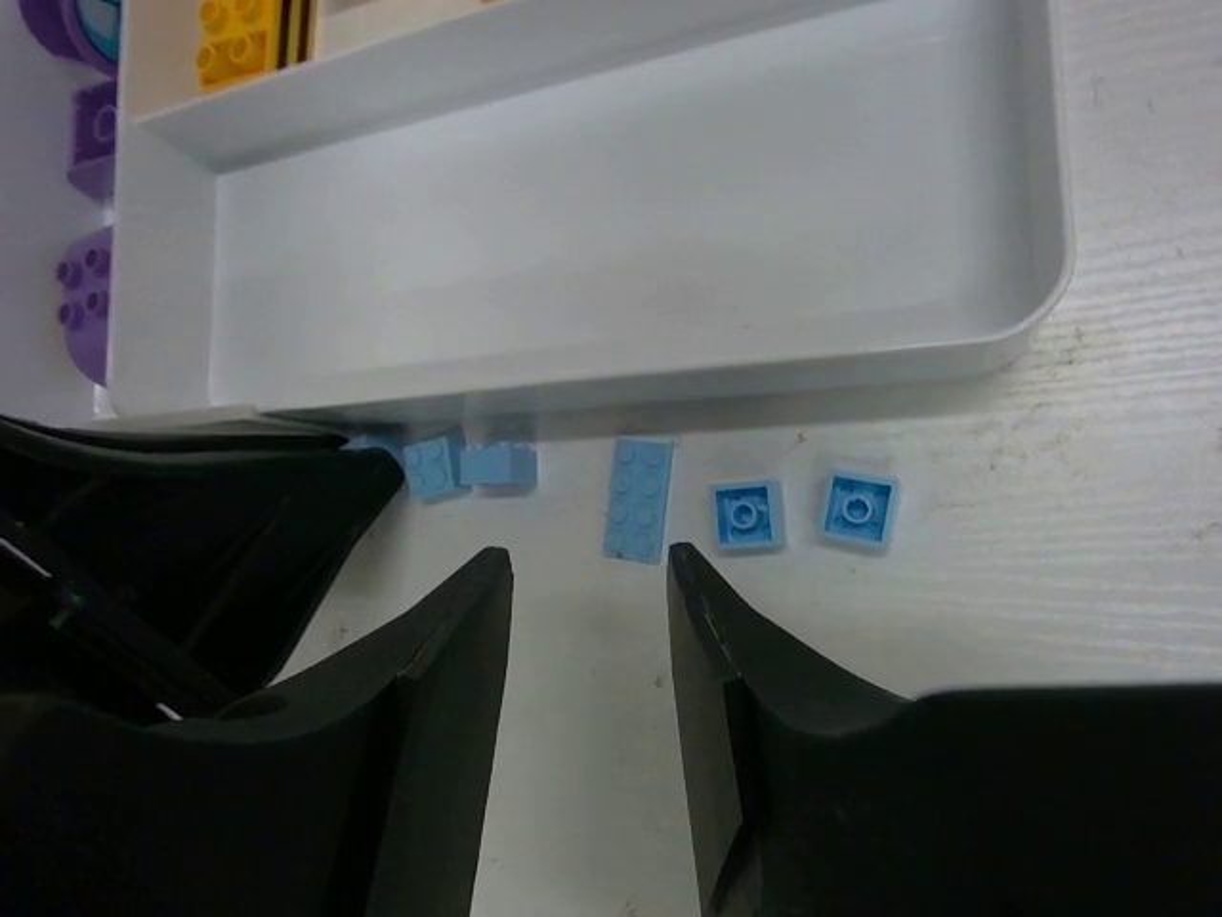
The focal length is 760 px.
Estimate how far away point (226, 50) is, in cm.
24.6
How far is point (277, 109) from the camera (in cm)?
23.5
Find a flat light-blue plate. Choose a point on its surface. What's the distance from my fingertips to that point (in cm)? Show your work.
Where the fingertips would meet: at (588, 561), depth ≈ 14.9 cm
Flat light-blue plate: at (640, 497), depth ≈ 20.2 cm
Ahead = object depth - fingertip depth = 20.2 - 14.9 = 5.3 cm
Right of the fingertips ≈ 1.2 cm
Down from the fingertips ≈ -1.0 cm
Distance = √(ahead² + right² + down²) = √(5.3² + 1.2² + (-1.0)²) = 5.5 cm
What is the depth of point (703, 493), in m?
0.197
